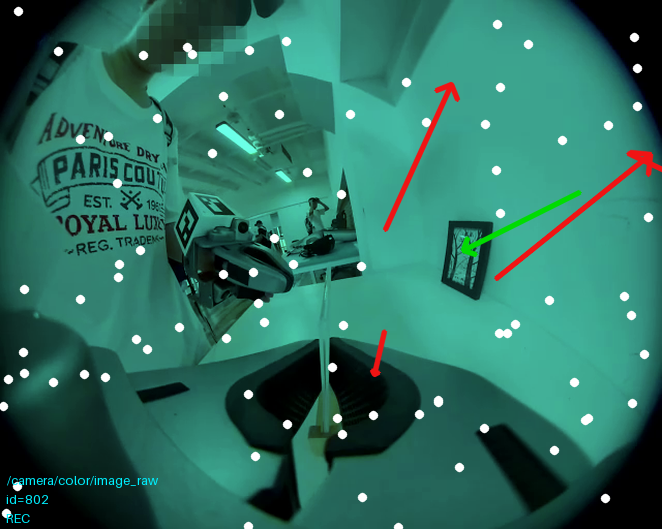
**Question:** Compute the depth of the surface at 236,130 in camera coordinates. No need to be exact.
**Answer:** 1872 mm

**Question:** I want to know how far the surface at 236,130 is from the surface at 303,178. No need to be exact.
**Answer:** 2662 mm

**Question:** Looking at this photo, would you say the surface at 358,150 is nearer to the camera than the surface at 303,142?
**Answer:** Yep

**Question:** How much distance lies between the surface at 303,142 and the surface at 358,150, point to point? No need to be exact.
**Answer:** 3548 mm

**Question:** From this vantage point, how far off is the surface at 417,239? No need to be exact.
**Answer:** 488 mm

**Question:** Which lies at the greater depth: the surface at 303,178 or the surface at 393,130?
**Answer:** The surface at 303,178

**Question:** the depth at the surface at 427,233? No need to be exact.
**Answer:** 453 mm

